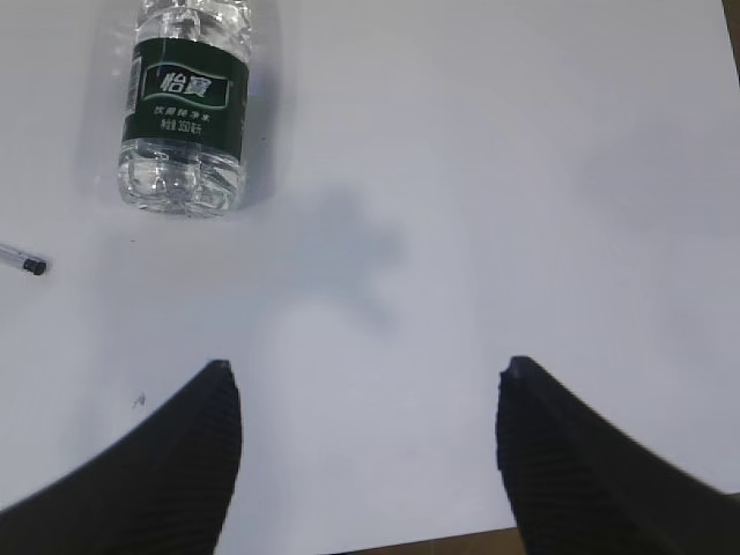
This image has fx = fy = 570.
Does the bottle @ (185,104) appear deeper in the image than the spot at (80,490)? Reply YES or NO.
YES
In three-dimensional space, how far apart are the bottle @ (185,104) and the spot at (607,180)? A rough figure will do. Use a full sentence.
The spot at (607,180) lies at a distance from the bottle @ (185,104) of about 25 centimeters.
what is distance between the spot at (671,174) and the spot at (283,73)
A rough figure will do. Use a full sentence.
The Euclidean distance from the spot at (671,174) to the spot at (283,73) measures 25 centimeters.
Along the viewing direction, how far away is the spot at (607,180)? A rough figure will do. Use a full sentence.
The camera sees the spot at (607,180) at a depth of 35 centimeters.
Please tell me the depth of the spot at (78,261) as seen from the camera. A rough figure will do. Use a full sentence.
The depth of the spot at (78,261) is 33 centimeters.
Tell me how far into the scene the spot at (283,73) sits, measured from the camera. A rough figure will do. Use a full sentence.
The depth at the spot at (283,73) is 35 centimeters.
